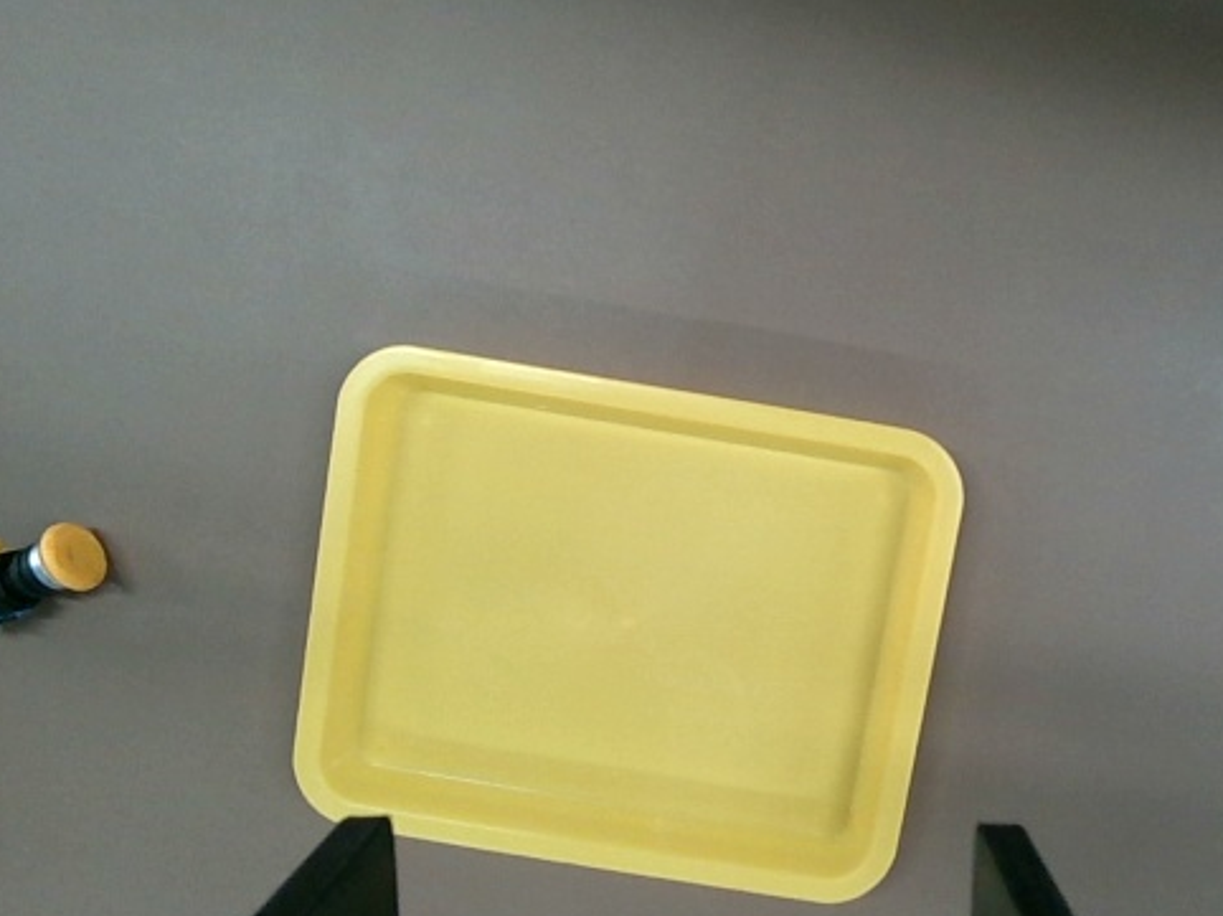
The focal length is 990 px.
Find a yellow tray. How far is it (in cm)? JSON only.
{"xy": [627, 622], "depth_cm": 55.1}
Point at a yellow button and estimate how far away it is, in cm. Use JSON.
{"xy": [74, 559], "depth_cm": 52.5}
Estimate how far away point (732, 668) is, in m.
0.554
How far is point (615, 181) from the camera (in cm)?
53.0
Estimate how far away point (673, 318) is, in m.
0.537
